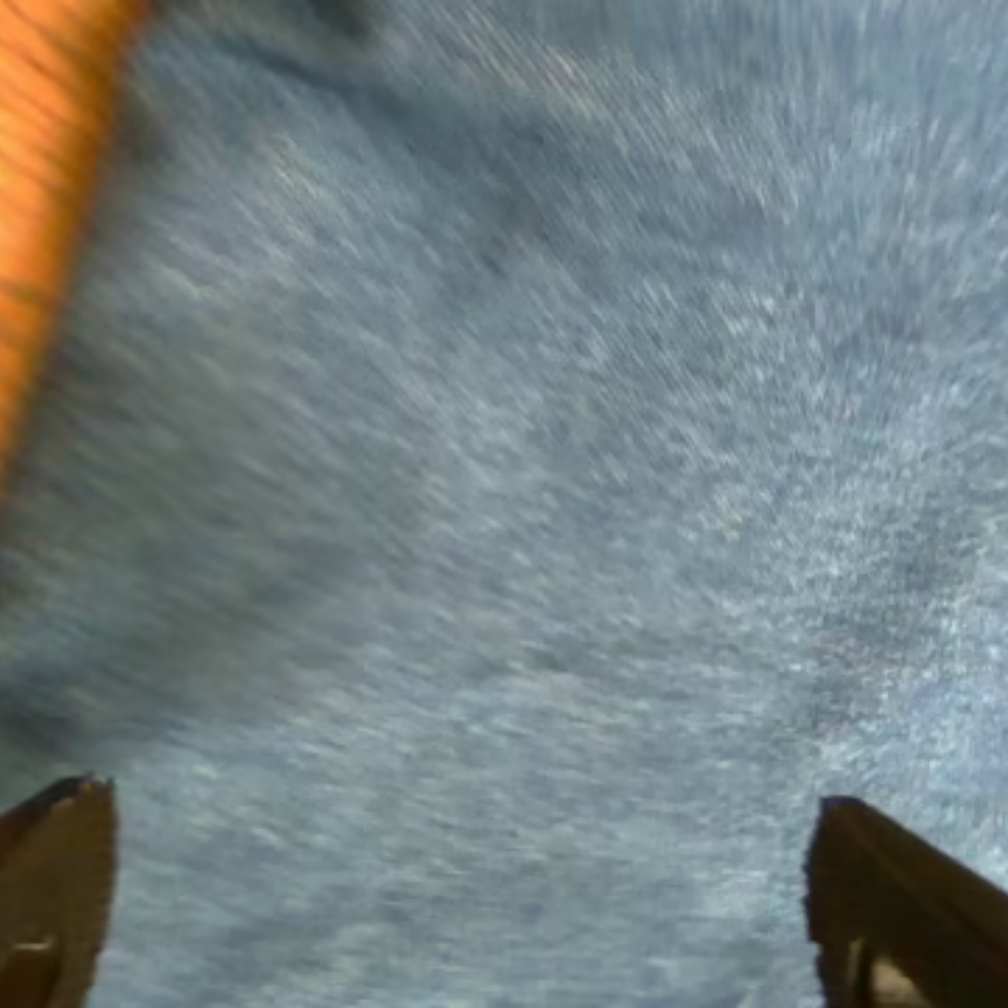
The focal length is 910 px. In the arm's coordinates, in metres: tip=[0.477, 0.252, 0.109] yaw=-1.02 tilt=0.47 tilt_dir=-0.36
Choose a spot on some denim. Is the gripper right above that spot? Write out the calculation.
Denim: at (637, 334)
Spot straight below the gripper: (289, 613)
Offset right in the picture ≈ 0.067 m
Offset up in the picture ≈ 0.052 m
Picture right, in the arm's axes = (cos(yaw), sin(yaw)) = (cos(-1.02), sin(-1.02)) = (0.523, -0.852)
Picture up, in the arm's axes = (-sin(yaw), cos(yaw)) = (0.852, 0.523)
Move = offset right × picture right + offset up × picture up = 0.067 × (0.523, -0.852) + 0.052 × (0.852, 0.523) = (0.079, -0.030) m
Target = tip + move = (0.477, 0.252) + (0.079, -0.030) = (0.556, 0.222) m
Distance to move = √(0.079² + (-0.030)²) = 0.085 m
Lined up (within 0.02 m)? 0.085 ≥ 0.02, so no
